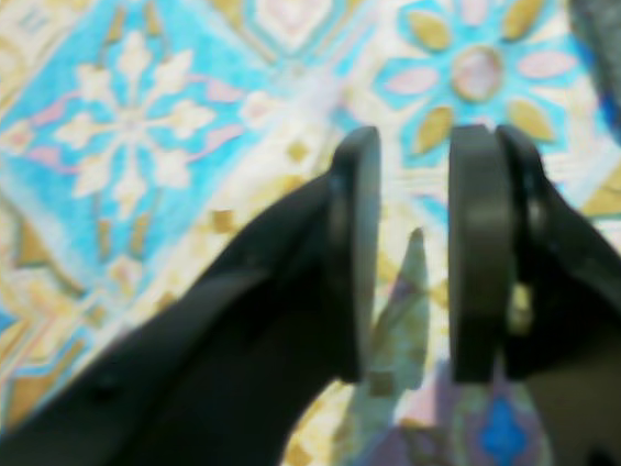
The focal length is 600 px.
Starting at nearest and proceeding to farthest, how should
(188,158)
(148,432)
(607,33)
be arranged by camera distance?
(148,432)
(607,33)
(188,158)

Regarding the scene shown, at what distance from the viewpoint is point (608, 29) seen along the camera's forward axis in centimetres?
16.0

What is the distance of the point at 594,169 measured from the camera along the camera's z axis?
0.165 metres

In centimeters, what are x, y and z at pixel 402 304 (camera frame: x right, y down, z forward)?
(3.0, 2.3, 18.9)

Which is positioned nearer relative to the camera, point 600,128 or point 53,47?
point 600,128

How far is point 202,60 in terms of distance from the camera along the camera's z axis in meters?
0.222

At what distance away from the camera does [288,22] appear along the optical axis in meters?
0.209

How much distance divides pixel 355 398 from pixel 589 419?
12.5cm

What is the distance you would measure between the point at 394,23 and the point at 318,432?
0.135 meters

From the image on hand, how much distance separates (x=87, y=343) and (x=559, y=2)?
19.9 cm

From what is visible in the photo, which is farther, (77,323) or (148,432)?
(77,323)

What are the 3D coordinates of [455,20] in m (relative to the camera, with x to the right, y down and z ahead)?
(0.046, -0.068, 0.184)

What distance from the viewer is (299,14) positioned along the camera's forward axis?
0.207 metres

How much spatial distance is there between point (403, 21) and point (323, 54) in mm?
30

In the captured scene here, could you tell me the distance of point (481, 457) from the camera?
176 mm

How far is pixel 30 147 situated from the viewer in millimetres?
253

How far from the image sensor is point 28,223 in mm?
252

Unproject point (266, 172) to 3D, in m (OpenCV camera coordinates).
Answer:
(-0.014, -0.021, 0.208)

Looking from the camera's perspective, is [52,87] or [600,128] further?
[52,87]

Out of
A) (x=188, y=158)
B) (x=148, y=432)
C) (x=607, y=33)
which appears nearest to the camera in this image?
(x=148, y=432)

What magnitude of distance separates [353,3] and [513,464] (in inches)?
6.11

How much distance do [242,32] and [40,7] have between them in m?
0.092

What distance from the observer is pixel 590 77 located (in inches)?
6.54
